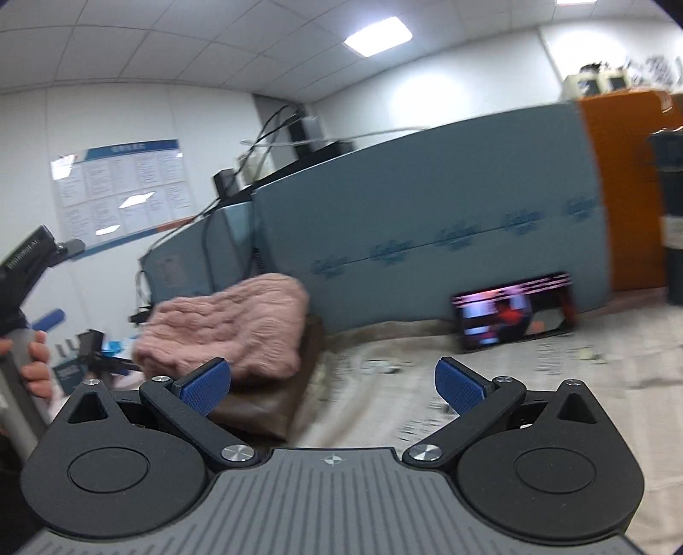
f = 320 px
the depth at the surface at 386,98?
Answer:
Roughly 3539 mm.
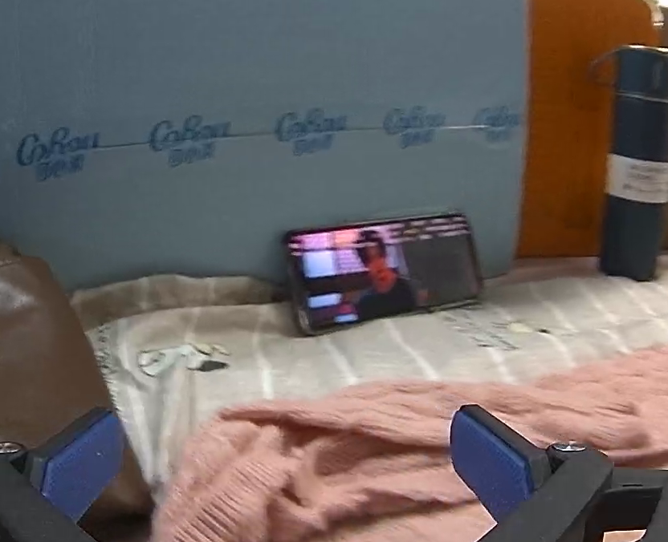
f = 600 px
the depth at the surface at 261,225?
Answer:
Roughly 415 mm.
